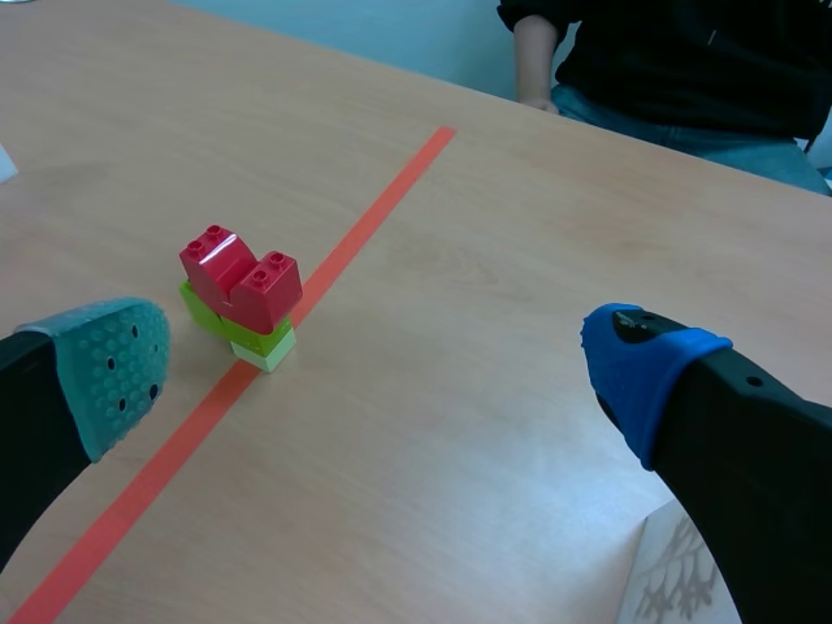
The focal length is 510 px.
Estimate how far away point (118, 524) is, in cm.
29.5
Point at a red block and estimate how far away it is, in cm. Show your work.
Position in the image: (247, 291)
Opposite edges: (182, 251), (294, 305)
Apparent span = sqrt((294 - 182)**2 + (305 - 251)**2) = 124 px
Physical span ~ 7.4 cm
Distance from the camera = focal length * physical span / apparent span = 510 * 7.4 / 124 = 30.4 cm
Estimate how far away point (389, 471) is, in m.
0.33
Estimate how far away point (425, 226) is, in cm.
46.9
